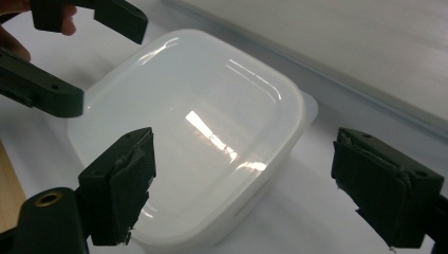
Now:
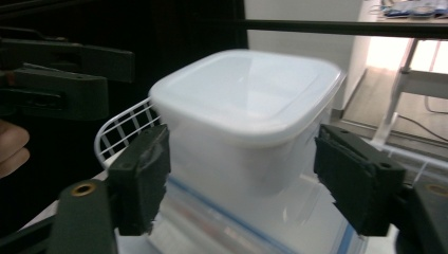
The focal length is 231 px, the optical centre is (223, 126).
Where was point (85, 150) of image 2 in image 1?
out of view
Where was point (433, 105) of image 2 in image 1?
out of view
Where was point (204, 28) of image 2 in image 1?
out of view
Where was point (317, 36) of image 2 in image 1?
out of view
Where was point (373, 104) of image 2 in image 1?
out of view
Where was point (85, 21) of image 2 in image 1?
out of view
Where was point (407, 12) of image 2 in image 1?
out of view
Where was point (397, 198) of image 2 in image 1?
on the gripper
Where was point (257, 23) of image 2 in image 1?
out of view
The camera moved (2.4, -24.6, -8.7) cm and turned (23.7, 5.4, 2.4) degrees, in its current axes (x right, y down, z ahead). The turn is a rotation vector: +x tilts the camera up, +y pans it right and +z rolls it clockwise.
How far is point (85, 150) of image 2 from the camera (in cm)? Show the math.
In image 1: out of view, so can't triangulate
Depth by eye ≈ 103.3 cm
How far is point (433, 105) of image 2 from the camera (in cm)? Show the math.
In image 1: out of view, so can't triangulate
Depth by eye ≈ 163.1 cm
